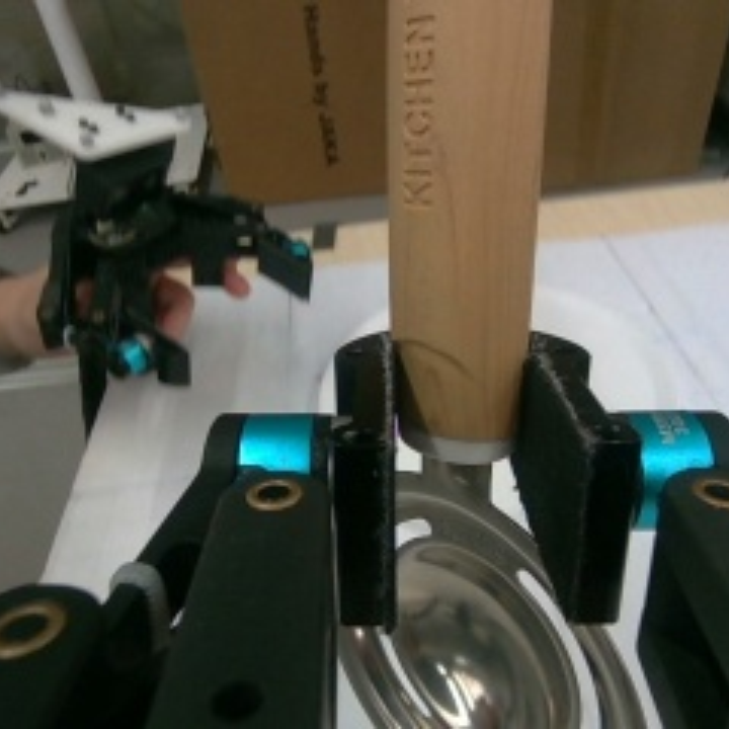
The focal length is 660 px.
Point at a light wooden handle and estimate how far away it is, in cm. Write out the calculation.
Pixel: (466, 44)
Edges: (390, 232), (533, 232)
Apparent size = 533 - 390 = 143 px
Real size ≈ 2.0 cm
Depth = focal length × real size / apparent size = 660 × 2.0 / 143 = 9.2 cm
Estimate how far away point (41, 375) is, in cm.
151.0
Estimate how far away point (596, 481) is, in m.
0.076
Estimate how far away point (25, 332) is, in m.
0.404
